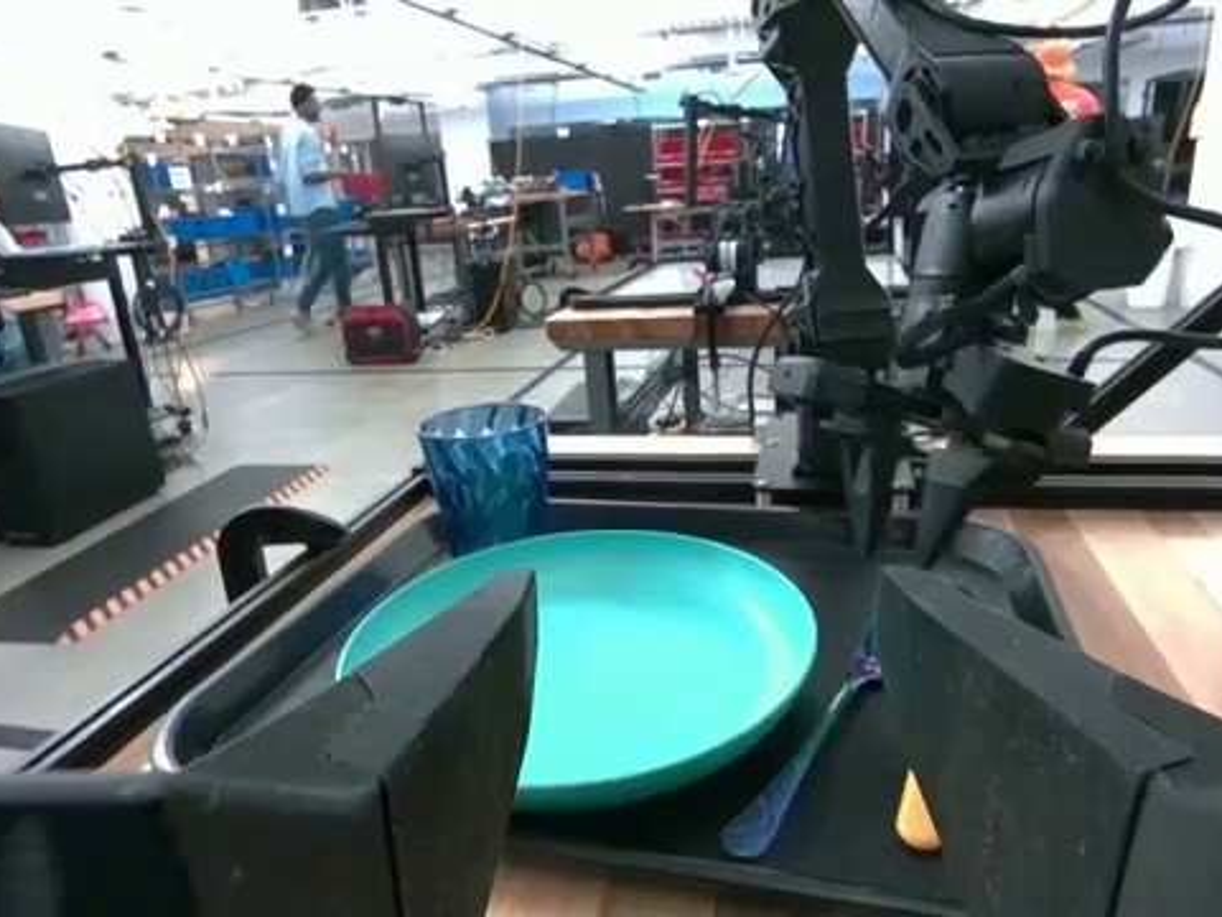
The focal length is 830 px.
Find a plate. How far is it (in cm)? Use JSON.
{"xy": [678, 627], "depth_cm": 50.5}
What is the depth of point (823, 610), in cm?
53.0
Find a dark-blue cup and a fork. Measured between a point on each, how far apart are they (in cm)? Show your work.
Dark-blue cup: at (487, 436), depth ≈ 53.0 cm
Fork: at (752, 829), depth ≈ 35.2 cm
Offset across the image ≈ 22.8 cm
Depth offset = 53.0 − 35.2 = 17.8 cm
Distance = √(offset across the image² + depth offset²) = √(22.8² + 17.8²) = 28.9 cm
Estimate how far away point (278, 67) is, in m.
5.20
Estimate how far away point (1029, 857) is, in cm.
7.3
